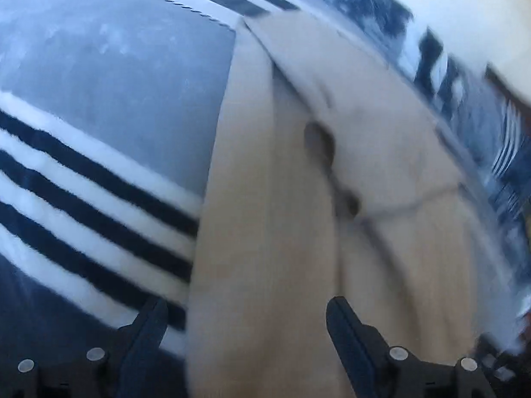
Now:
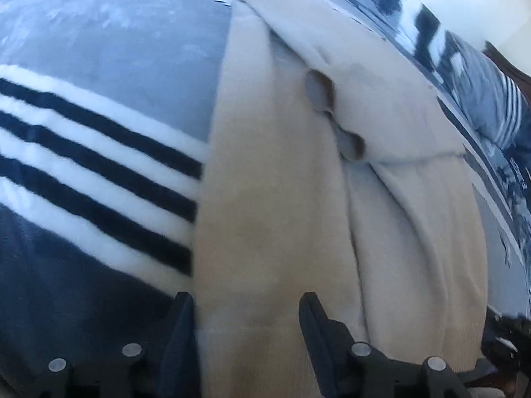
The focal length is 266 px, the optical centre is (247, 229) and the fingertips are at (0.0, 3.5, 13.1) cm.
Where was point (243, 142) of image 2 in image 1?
[237, 200]
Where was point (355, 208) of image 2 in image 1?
[345, 268]
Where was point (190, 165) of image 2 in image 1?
[185, 223]
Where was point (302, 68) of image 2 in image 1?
[303, 113]
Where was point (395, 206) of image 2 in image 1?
[383, 262]
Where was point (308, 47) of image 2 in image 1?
[311, 86]
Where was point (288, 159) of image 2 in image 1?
[281, 217]
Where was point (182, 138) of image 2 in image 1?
[177, 191]
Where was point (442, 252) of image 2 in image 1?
[426, 296]
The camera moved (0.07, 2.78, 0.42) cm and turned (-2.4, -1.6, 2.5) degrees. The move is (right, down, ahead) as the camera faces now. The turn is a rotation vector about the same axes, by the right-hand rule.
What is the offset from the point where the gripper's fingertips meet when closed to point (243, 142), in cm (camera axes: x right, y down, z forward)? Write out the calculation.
In image 1: (237, 200)
Lens distortion: too large to triangulate
Depth ≈ 14.8 cm
Right of the camera ≈ -0.3 cm
Down from the camera ≈ -5.1 cm
Offset = (right, down, depth) - fingertips = (-0.3, -5.1, 14.8) - (0.0, 3.5, 13.1) = (-0.3, -8.6, 1.7) cm
Between the fingers? no
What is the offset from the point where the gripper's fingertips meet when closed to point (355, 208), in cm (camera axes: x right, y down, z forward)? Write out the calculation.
In image 1: (345, 268)
Lens distortion: small
Without the rotation = (345, 268) rotated by (2.4, 1.6, -2.5) degrees = (354, 253)
Parallax in y = 253 - 208 = 45 px
Pixels from centre = 253 - 229 = 24 px
Depth = (focal length · move down - pixels from centre · move ahead) / parallax = (266 · 2.78 - 24 · 0.42) / 45 = (739.48 - 10.08) / 45 = 729.4 / 45 = 16.2 cm
Right of the camera ≈ 7.0 cm
Down from the camera ≈ -1.4 cm
Offset = (right, down, depth) - fingertips = (7.0, -1.4, 16.2) - (0.0, 3.5, 13.1) = (7.0, -4.9, 3.1) cm
Between the fingers? no
